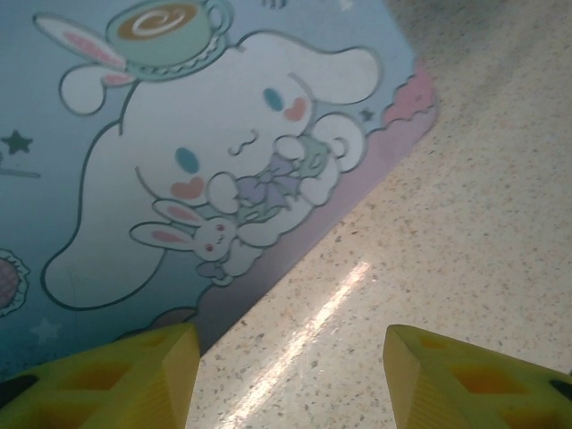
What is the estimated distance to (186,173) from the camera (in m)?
0.10

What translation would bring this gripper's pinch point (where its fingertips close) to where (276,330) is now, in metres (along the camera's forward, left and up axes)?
(0.092, 0.006, -0.027)

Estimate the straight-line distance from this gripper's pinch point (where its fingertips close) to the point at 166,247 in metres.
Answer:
0.04

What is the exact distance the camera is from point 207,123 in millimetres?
103

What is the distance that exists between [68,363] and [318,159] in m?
0.09

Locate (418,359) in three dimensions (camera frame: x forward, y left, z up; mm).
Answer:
(70, -27, -30)

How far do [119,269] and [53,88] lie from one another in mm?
49

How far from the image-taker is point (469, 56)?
0.867 feet

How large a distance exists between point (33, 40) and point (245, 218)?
71mm

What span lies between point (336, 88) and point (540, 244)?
25.5cm

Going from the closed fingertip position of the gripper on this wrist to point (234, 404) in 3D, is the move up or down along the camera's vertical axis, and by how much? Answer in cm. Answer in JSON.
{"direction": "down", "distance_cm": 6.1}

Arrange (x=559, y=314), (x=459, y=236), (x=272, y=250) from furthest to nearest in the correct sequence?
(x=559, y=314)
(x=459, y=236)
(x=272, y=250)

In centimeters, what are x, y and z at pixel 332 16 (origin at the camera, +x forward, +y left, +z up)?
(12.4, -1.7, 7.1)

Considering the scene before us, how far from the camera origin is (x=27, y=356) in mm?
81

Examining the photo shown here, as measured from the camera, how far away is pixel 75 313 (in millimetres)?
86

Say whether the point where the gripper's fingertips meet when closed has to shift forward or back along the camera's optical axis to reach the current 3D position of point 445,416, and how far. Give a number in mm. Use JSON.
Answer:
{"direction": "back", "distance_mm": 34}

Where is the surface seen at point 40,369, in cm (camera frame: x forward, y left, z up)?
(6.6, 4.7, -3.0)

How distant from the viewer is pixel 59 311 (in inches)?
3.32

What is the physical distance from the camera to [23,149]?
8.4 centimetres

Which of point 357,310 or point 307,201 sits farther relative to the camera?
point 357,310

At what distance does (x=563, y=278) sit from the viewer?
11.35 inches

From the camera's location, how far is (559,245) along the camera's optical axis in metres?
0.29

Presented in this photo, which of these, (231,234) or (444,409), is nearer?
(444,409)

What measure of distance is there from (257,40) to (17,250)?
0.09m

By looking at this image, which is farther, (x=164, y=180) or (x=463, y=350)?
(x=164, y=180)

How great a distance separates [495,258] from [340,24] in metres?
0.21

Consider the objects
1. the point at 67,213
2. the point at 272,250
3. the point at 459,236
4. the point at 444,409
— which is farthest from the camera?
the point at 459,236
